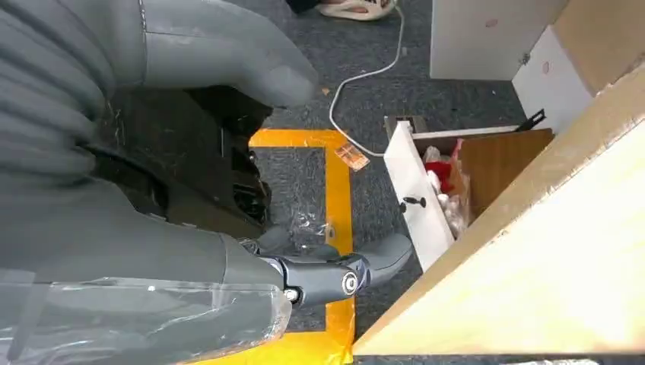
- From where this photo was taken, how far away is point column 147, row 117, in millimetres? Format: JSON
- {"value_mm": 226}
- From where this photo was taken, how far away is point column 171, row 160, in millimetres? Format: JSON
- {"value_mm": 237}
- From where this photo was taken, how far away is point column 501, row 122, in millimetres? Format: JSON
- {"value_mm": 1090}
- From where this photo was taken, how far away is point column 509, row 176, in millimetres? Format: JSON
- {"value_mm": 702}
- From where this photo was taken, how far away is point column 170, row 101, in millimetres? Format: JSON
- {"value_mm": 257}
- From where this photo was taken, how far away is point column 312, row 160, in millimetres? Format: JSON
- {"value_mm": 905}
